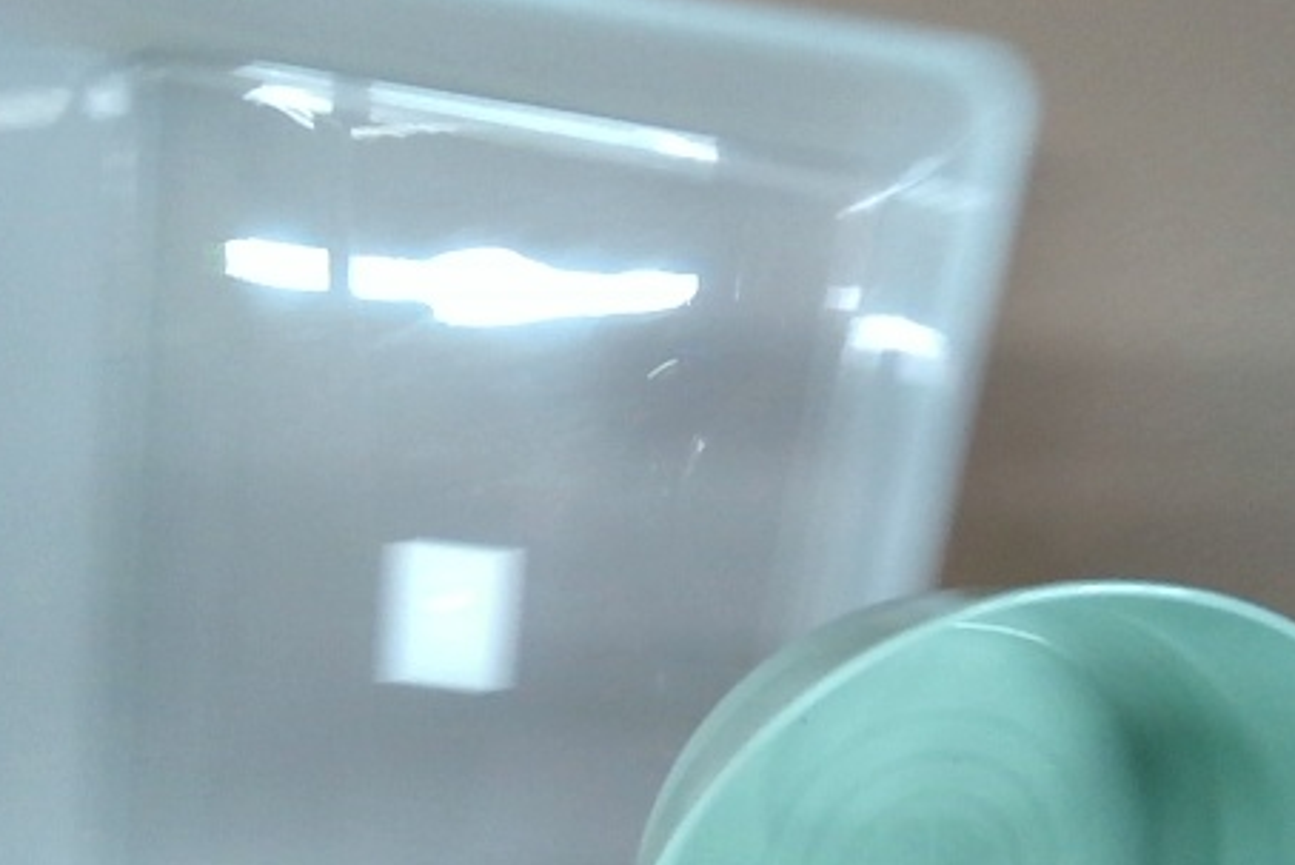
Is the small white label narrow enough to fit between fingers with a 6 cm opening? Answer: yes
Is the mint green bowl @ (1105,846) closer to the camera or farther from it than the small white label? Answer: closer
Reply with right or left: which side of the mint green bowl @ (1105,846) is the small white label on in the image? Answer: left
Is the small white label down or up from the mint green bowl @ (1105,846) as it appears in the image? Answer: up
